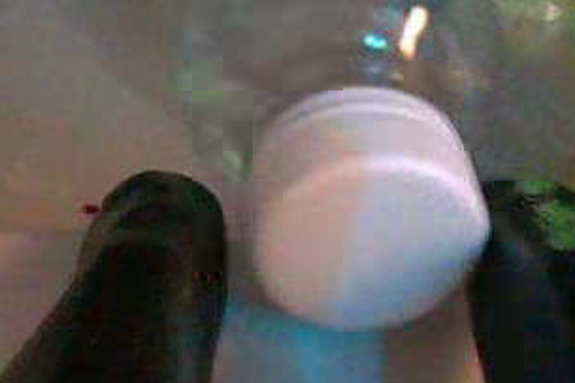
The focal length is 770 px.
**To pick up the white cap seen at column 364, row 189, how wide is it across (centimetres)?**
2.6

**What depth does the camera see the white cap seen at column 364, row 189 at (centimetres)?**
8.5

